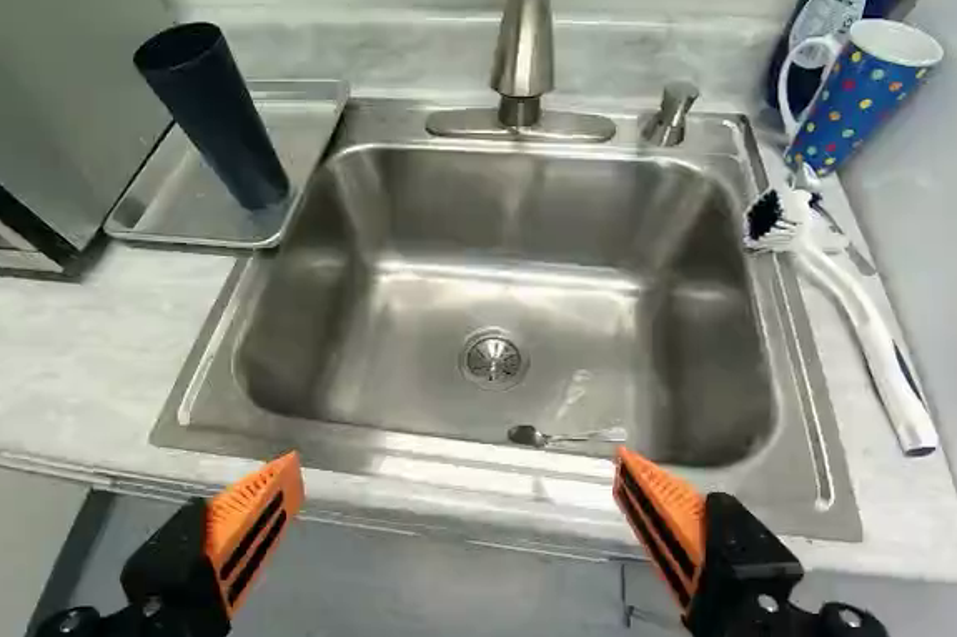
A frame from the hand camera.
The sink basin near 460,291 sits 69 centimetres from the camera.
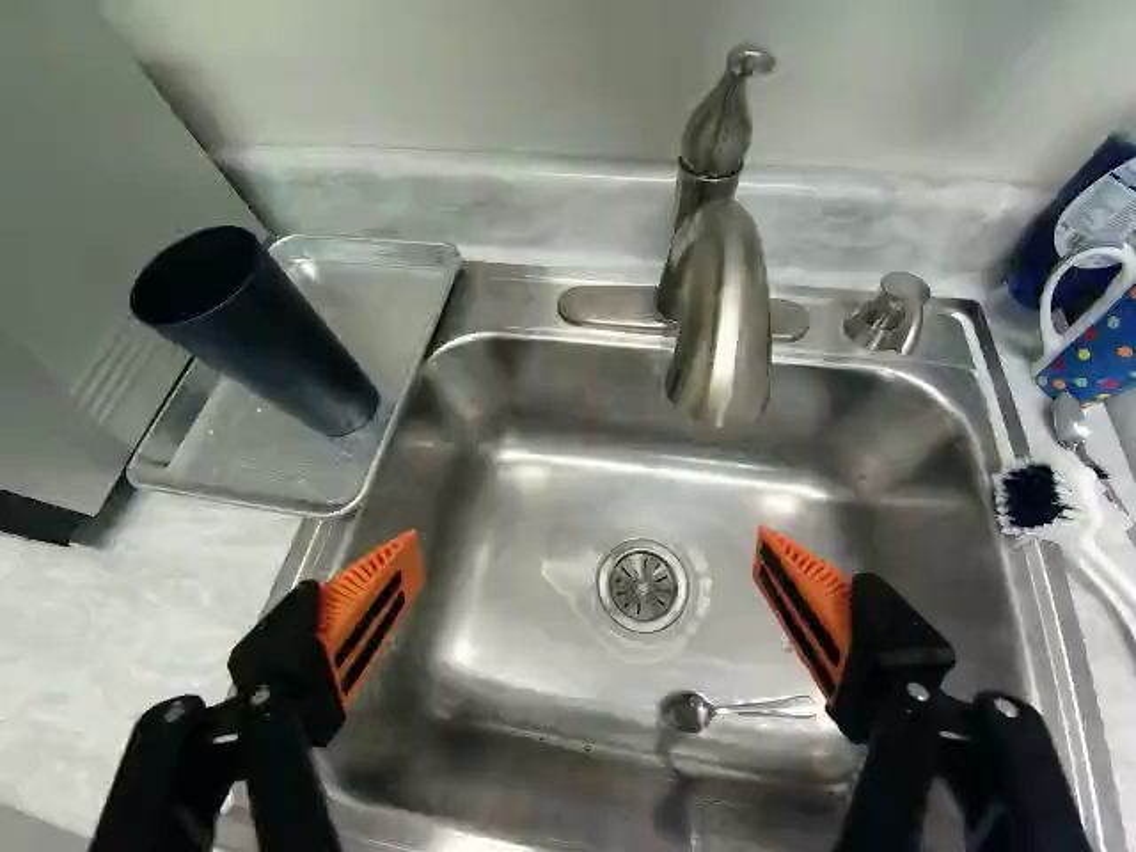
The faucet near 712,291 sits 21 centimetres from the camera.
